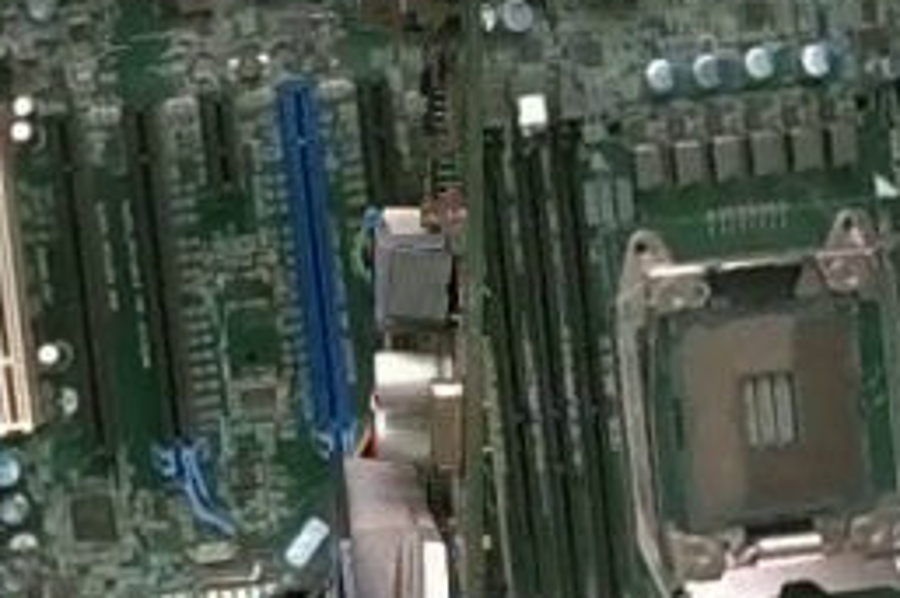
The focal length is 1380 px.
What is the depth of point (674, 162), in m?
0.365
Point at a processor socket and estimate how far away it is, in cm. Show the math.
Pixel: (754, 456)
Edge pixels: (743, 260), (781, 555)
Size in pixels = √((781 − 743)² + (555 − 260)²) = 297 px
Physical size ≈ 7.9 cm
Distance = focal length × physical size ÷ size in pixels = 1380 × 7.9 ÷ 297 = 36.7 cm
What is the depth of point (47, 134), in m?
0.360
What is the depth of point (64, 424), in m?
0.367
